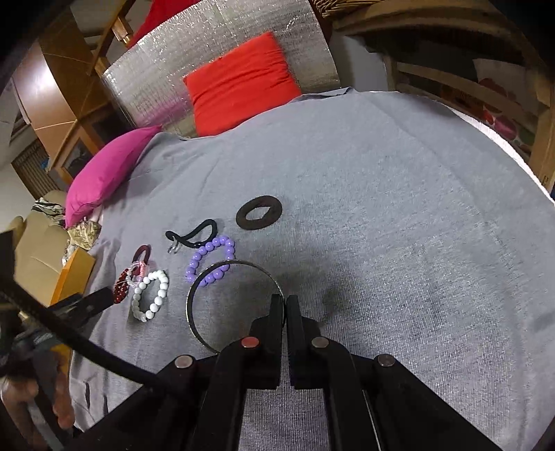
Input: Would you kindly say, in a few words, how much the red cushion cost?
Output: Can't tell from the photo
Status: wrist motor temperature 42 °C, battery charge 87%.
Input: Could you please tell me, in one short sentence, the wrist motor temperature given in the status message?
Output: The wrist motor temperature is 42 °C.
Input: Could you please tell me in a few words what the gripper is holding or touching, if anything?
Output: A thin round hoop, like a bangle
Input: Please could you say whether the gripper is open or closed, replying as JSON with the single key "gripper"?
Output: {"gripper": "closed"}
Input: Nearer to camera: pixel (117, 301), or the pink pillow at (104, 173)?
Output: Pixel (117, 301).
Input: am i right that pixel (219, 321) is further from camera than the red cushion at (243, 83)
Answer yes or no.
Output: No.
